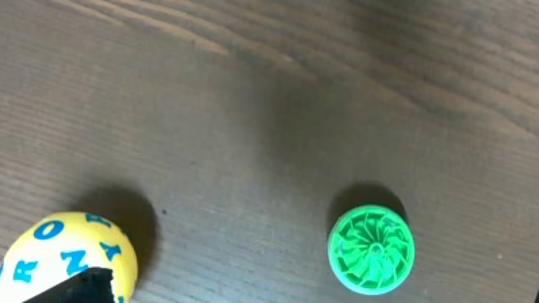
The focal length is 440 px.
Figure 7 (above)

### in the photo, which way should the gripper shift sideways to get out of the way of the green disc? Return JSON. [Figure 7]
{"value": "left"}

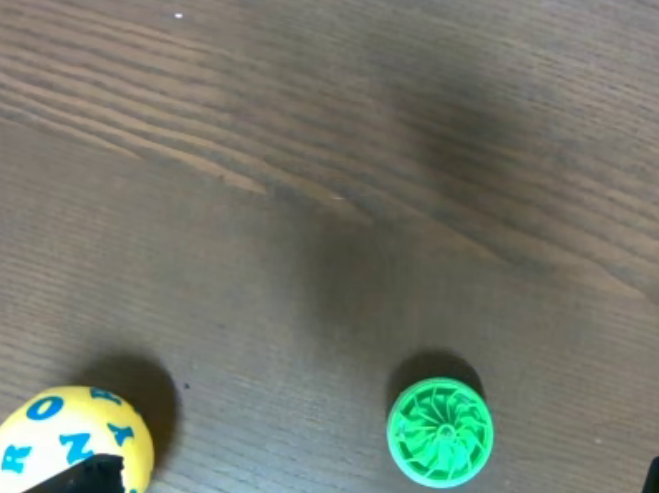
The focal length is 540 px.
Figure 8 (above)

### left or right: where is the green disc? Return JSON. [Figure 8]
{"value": "right"}

